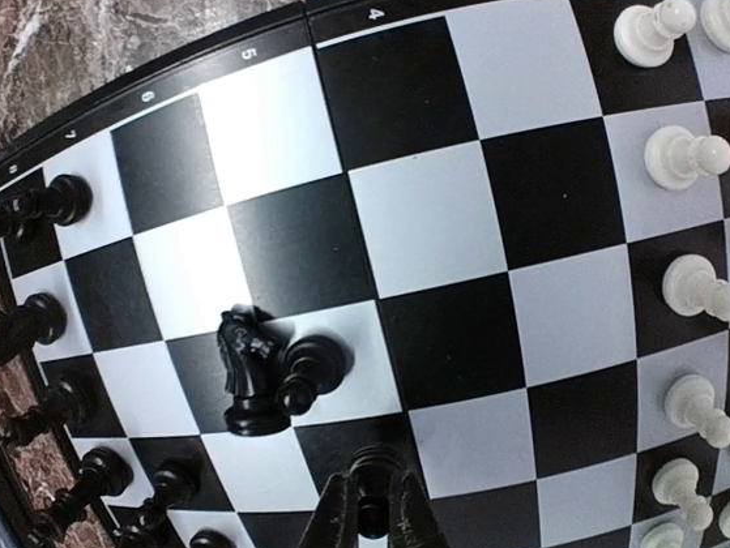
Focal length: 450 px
In the comparison between the point at [41, 103] and the point at [610, 260], the closer to the camera is the point at [610, 260].
The depth of the point at [301, 290] is 0.111 metres.
The depth at the point at [285, 345] is 0.115 metres.
Between the point at [517, 441] and the point at [412, 544], the one lying at greater depth is the point at [517, 441].
From the viewpoint of this photo, the point at [547, 33] is 0.090 metres away.
The direct distance between the point at [285, 345] and the point at [41, 103] works out to 0.130 metres.
